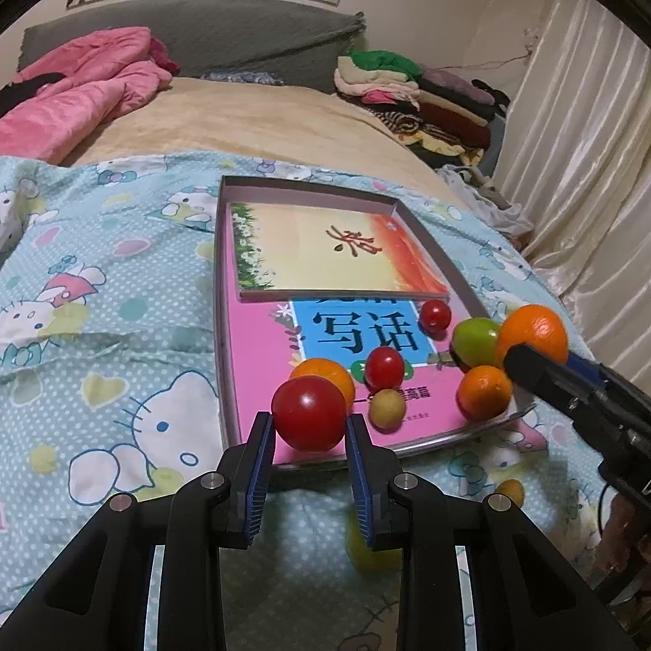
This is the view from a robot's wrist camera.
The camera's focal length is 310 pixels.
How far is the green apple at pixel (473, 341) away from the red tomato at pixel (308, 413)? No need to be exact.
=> The red tomato at pixel (308, 413) lies at a distance from the green apple at pixel (473, 341) of about 17 cm.
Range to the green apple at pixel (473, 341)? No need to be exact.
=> The z-distance from the camera to the green apple at pixel (473, 341) is 22 cm.
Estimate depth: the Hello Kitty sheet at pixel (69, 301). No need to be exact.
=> The camera sees the Hello Kitty sheet at pixel (69, 301) at a depth of 17 cm.
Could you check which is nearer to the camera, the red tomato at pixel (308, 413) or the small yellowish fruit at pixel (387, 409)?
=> The red tomato at pixel (308, 413) and the small yellowish fruit at pixel (387, 409) differ in depth, and the closer of them is the red tomato.
